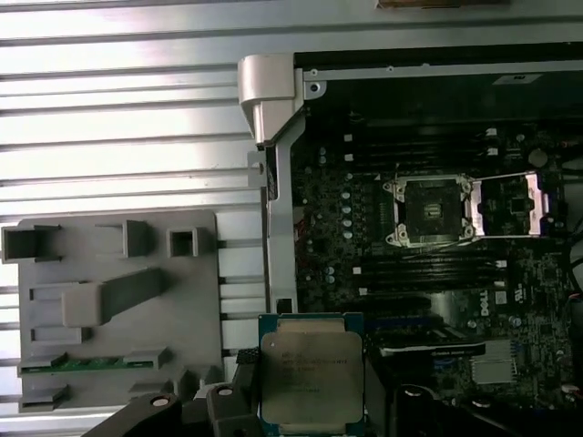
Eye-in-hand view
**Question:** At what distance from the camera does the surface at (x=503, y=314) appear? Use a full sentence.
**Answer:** Measured from the camera, the surface at (x=503, y=314) is 377 millimeters away.

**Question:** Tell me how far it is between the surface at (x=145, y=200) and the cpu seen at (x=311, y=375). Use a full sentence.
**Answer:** Taking depth into account, the surface at (x=145, y=200) and the cpu seen at (x=311, y=375) are 317 millimeters apart.

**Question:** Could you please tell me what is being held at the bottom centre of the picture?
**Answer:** It is a computer processor, held by the gripper.

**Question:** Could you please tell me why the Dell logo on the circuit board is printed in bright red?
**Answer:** The Dell logo on the board is actually white or pale, not bright red.

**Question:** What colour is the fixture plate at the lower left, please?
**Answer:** Grey.

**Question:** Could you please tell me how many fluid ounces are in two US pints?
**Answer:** 32 US fluid ounces.

